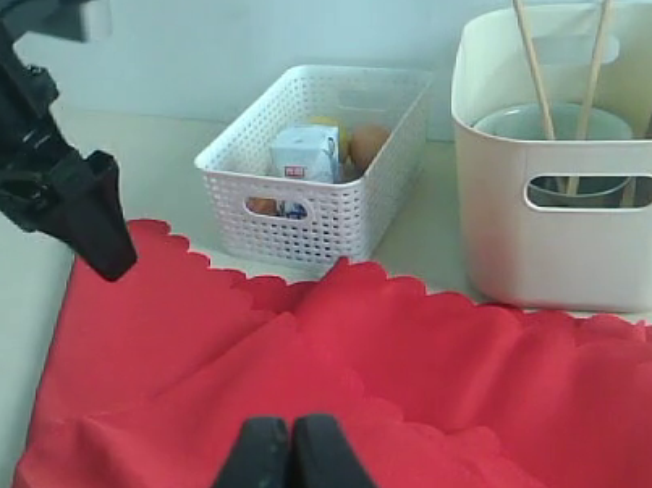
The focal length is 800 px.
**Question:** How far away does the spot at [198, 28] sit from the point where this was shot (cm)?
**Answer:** Approx. 86.8cm

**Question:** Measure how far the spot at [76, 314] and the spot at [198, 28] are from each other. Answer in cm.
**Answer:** Approx. 38.4cm

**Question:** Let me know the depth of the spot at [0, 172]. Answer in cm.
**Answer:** Approx. 40.1cm

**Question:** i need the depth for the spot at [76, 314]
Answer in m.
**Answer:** Approx. 0.624m

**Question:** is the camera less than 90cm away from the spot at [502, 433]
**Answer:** Yes

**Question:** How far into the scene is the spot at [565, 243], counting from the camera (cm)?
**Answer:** Approx. 54.4cm

